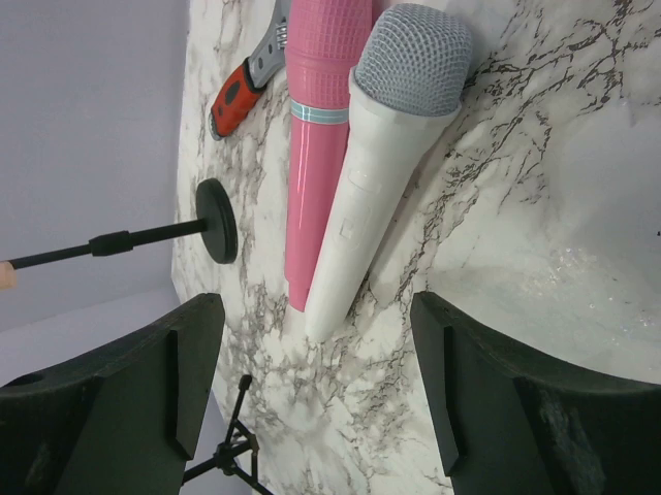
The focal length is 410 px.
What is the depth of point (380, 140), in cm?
17.4
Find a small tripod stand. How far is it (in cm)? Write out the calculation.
Pixel: (228, 451)
Edges: (229, 475), (242, 376)
Span in pixels = sqrt((242 - 229)**2 + (475 - 376)**2) = 100 px
Real span ~ 14.2 cm
Distance from the camera = focal length * real span / span in pixels = 410 * 14.2 / 100 = 58.2 cm
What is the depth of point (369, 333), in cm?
29.3
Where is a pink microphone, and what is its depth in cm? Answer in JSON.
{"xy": [328, 30], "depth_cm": 19.4}
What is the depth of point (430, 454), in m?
0.265
